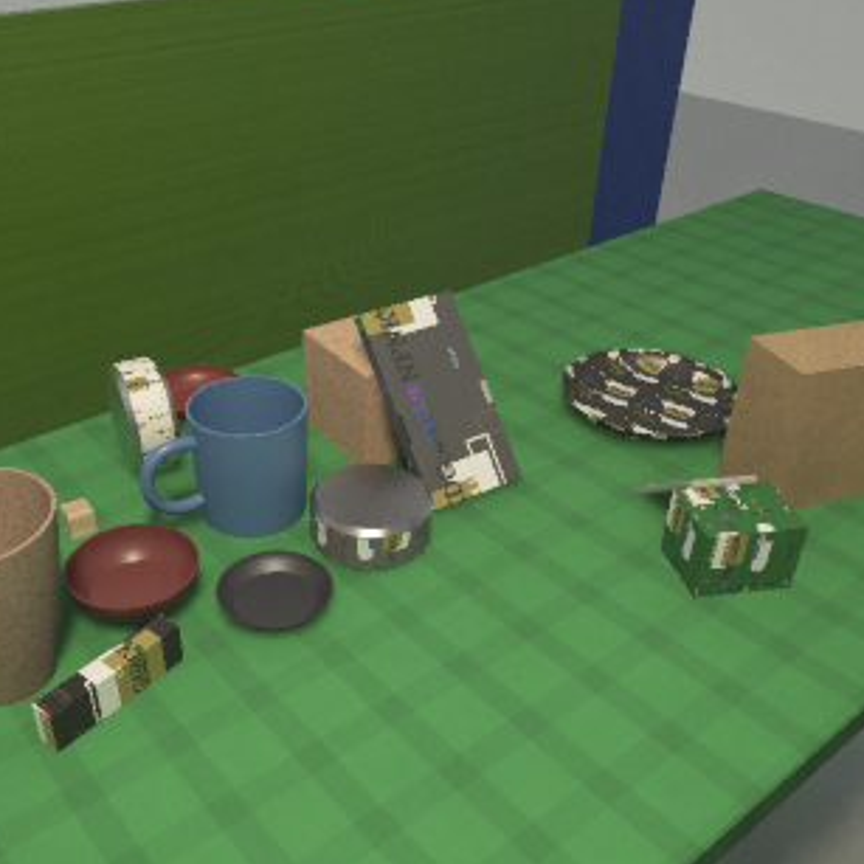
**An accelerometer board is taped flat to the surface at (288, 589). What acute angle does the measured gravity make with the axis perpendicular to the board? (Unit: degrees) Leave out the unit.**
1

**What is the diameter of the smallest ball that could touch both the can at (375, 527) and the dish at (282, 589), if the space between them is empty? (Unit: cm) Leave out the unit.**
1.4

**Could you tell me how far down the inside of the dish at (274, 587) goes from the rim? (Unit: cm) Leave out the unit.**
1.0

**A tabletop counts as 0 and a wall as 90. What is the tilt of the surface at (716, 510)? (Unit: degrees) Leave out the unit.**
0

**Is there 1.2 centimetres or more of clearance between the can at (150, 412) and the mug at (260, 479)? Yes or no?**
yes

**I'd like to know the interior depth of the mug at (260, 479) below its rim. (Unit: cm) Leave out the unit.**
8.3

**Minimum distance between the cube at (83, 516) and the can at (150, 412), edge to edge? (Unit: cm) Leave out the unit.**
4.7

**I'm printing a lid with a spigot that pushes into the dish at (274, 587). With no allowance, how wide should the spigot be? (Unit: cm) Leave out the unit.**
7.2

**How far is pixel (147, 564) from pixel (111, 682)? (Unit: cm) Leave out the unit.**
12.2

